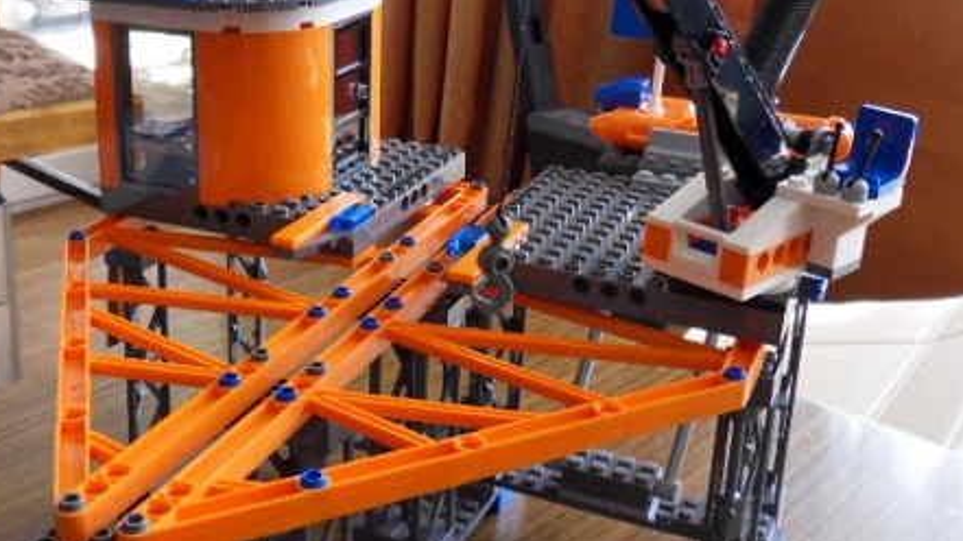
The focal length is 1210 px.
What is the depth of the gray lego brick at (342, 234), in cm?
44.4
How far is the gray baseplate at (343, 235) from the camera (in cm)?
44.4
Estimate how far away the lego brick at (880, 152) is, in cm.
33.7
